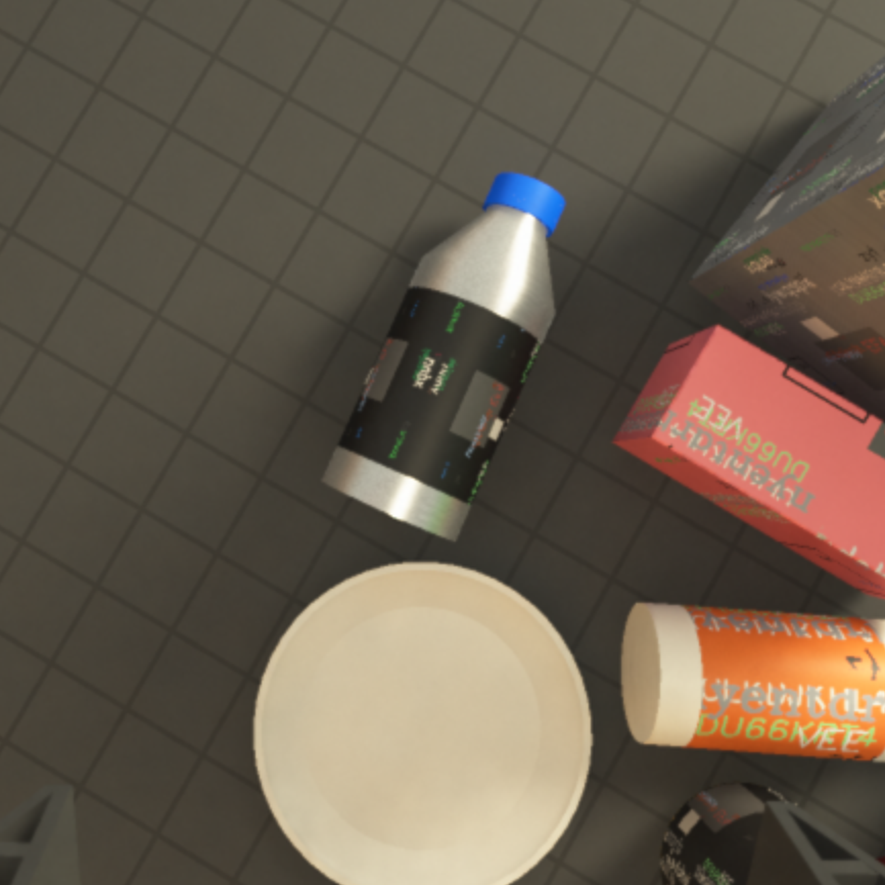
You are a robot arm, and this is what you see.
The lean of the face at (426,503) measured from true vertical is 68 degrees.
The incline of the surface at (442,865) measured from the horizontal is 20 degrees.
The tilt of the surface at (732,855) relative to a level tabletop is 90 degrees.
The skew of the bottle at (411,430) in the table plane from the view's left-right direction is 66 degrees.
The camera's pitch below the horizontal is 85 degrees.
